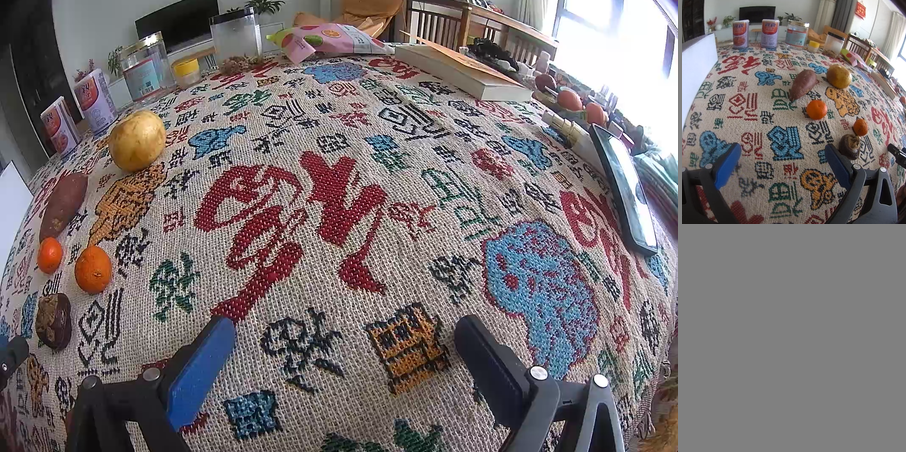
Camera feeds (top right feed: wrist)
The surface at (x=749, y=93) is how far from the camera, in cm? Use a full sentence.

Seen from the camera, the surface at (x=749, y=93) lies at a depth of 18.1 cm.

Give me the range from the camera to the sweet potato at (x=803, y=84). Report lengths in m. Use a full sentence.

The estimated depth of the sweet potato at (x=803, y=84) from the camera is 0.180 m.

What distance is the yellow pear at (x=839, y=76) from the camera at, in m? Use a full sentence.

From the lens, the yellow pear at (x=839, y=76) is about 0.224 m away.

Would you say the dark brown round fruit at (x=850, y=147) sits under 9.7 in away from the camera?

yep

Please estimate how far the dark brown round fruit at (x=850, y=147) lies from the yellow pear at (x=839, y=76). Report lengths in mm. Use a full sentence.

The estimated distance from the yellow pear at (x=839, y=76) to the dark brown round fruit at (x=850, y=147) is 164 mm.

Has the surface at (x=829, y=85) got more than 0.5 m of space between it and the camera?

nope

